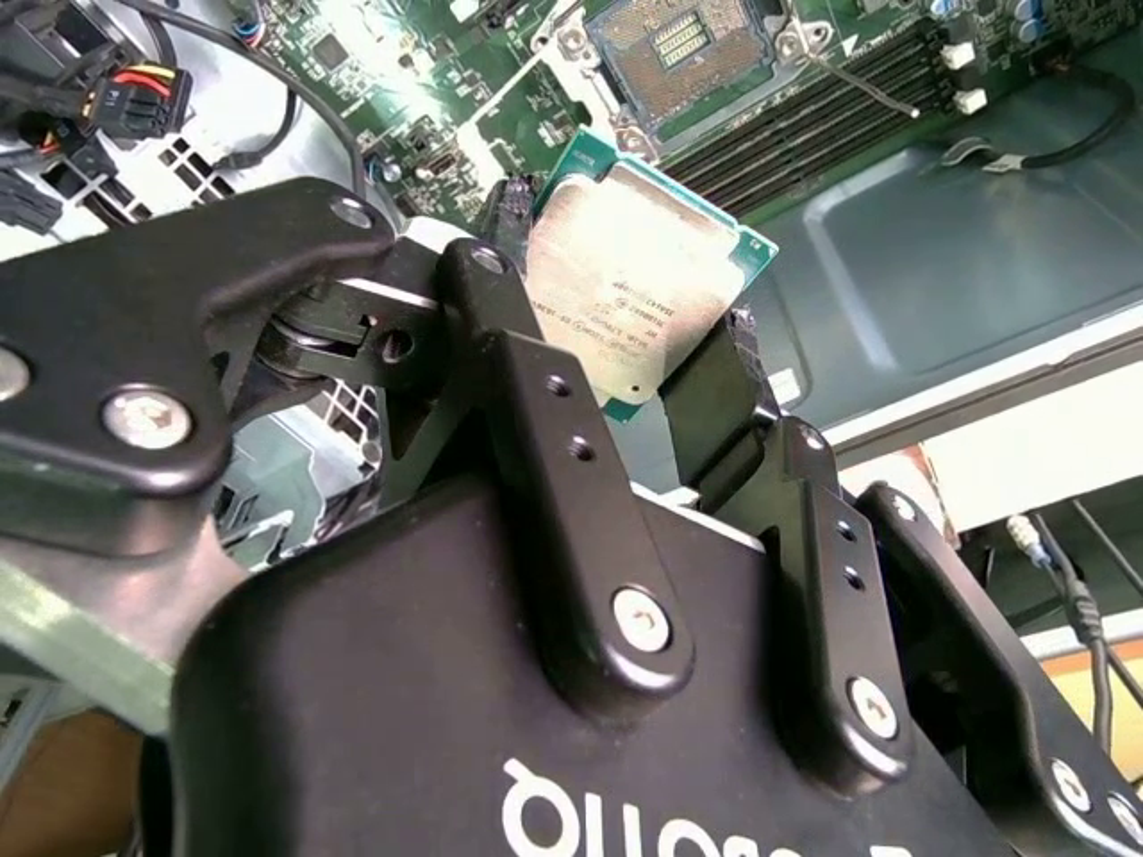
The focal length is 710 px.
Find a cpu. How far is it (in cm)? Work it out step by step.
Location: (643, 288)
Endpoints: (534, 226), (703, 336)
Size in the image = sqrt((703 - 534)^2 + (336 - 226)^2) = 202 px
True size ≈ 4.3 cm
Distance = focal length * true size / size in the image = 710 * 4.3 / 202 = 15.1 cm
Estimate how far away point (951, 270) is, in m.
0.252
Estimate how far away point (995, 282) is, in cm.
23.7
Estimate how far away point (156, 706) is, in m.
0.062
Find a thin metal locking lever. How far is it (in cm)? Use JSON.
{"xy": [870, 86], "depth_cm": 28.2}
